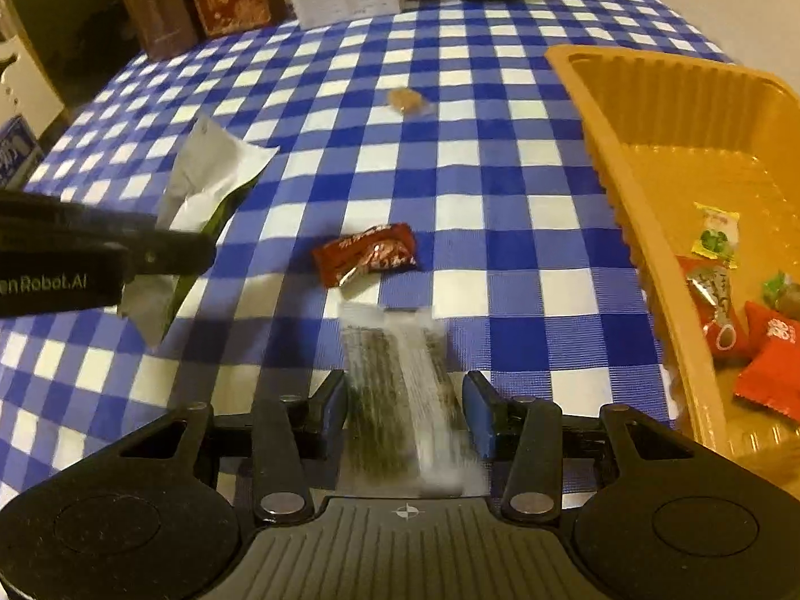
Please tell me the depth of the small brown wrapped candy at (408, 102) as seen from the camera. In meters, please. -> Close to 0.309 m.
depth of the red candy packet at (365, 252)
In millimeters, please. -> It's 221 mm away.
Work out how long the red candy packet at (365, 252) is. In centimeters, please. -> 5.5 cm.
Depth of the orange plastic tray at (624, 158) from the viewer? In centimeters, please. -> 16.6 cm.
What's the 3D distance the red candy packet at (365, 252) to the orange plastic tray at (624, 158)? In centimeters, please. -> My estimate is 13.6 cm.
